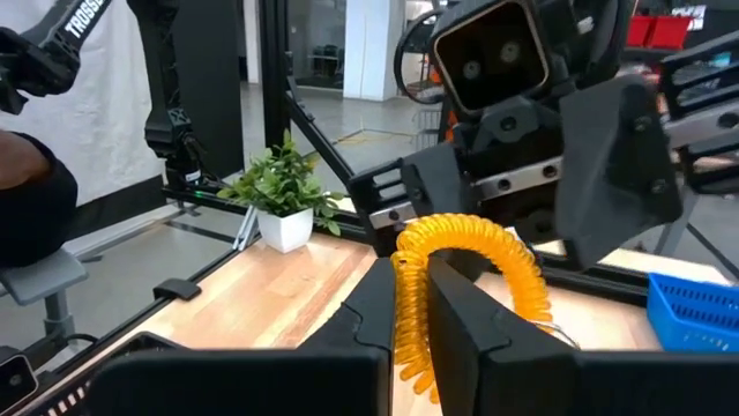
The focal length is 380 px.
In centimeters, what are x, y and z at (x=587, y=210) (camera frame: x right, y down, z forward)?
(7.0, 0.0, 12.0)

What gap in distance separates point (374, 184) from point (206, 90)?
2.73 m

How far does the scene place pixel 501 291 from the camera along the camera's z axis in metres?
0.54

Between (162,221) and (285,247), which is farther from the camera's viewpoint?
(162,221)

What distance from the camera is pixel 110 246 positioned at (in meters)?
2.15

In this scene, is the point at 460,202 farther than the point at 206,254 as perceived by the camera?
No

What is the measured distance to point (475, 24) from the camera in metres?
0.17

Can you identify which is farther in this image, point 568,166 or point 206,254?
point 206,254

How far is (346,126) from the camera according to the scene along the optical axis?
4.26m

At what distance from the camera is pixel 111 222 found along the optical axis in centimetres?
228.2

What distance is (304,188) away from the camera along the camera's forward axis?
22.41 inches

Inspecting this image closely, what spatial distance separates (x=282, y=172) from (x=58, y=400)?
357 mm

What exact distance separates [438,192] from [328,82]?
538.7 cm

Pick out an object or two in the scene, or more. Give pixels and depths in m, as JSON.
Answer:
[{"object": "coil", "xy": [407, 303], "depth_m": 0.096}]

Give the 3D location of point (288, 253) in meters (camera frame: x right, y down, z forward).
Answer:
(-0.133, 0.071, 0.600)

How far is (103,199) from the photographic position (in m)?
2.21

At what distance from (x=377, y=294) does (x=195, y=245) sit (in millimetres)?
2396

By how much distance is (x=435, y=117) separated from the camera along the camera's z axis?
8.569ft
